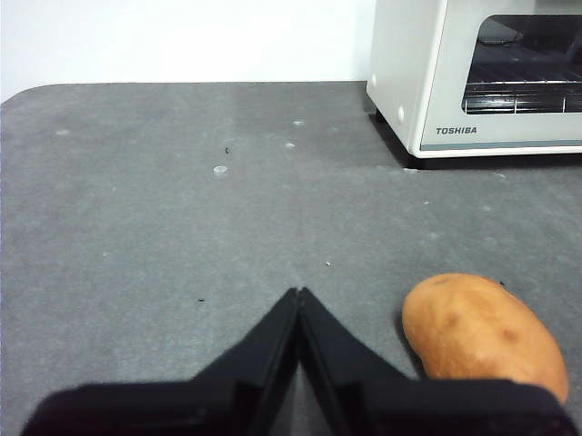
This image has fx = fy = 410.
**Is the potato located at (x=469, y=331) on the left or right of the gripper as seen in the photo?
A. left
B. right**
B

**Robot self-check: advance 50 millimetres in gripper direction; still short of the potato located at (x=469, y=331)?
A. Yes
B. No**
A

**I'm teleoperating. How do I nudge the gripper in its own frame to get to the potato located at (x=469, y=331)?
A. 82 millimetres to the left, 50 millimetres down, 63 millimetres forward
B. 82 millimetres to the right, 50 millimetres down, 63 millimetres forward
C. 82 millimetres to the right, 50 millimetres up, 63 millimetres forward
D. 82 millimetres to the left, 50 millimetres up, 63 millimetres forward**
B

